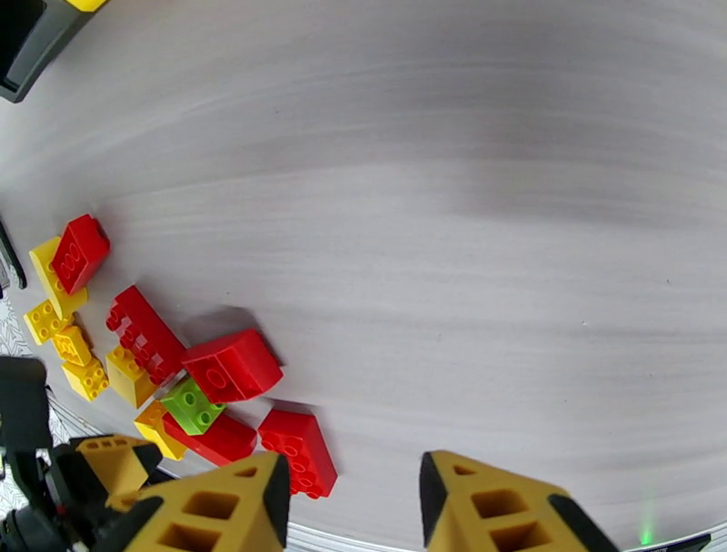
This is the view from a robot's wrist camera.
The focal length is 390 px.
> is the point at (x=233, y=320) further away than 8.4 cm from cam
yep
